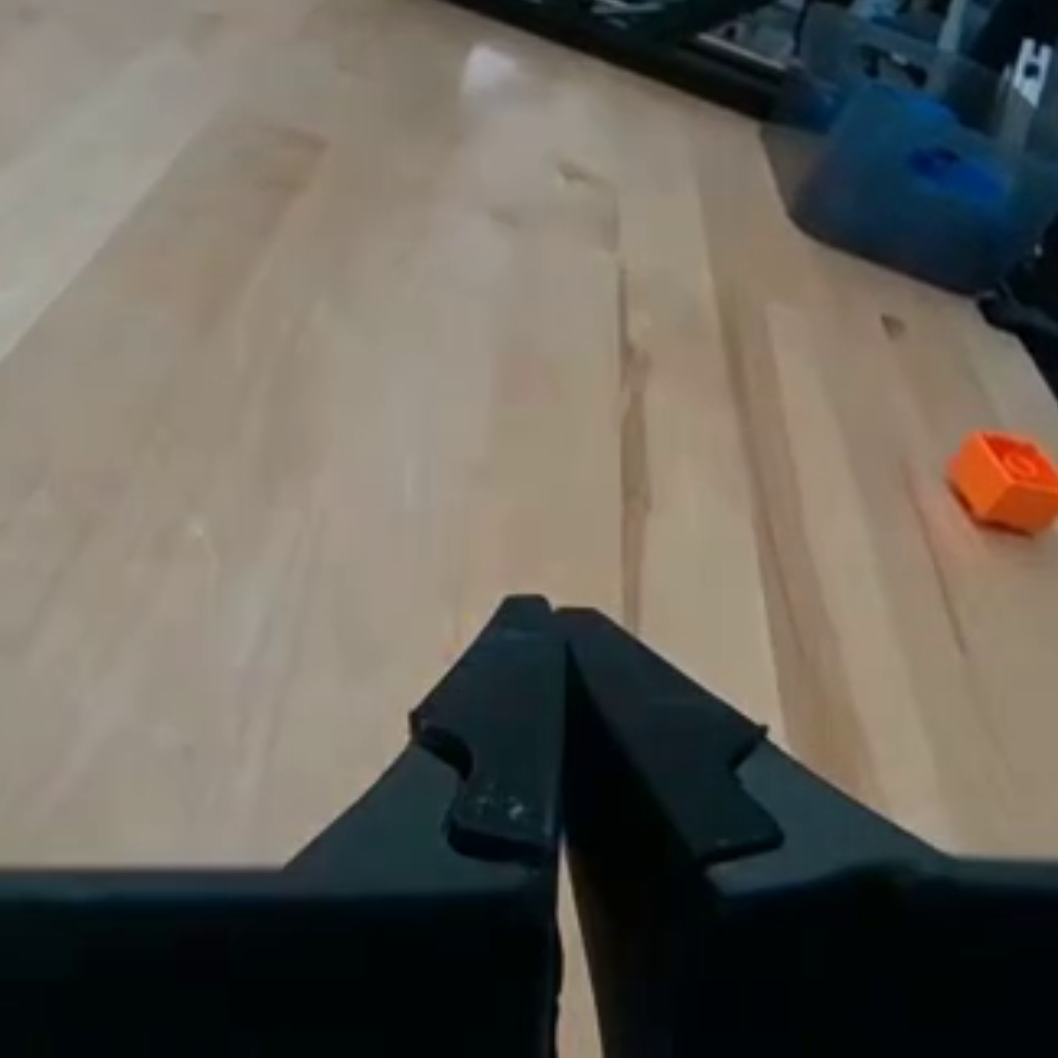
Query: What's the distance from my viewpoint to the small orange block @ column 1013, row 491?
Result: 15.8 inches.
Query: Ignore everything else; how wide is the small orange block @ column 1013, row 491?
Result: 1.7 inches.
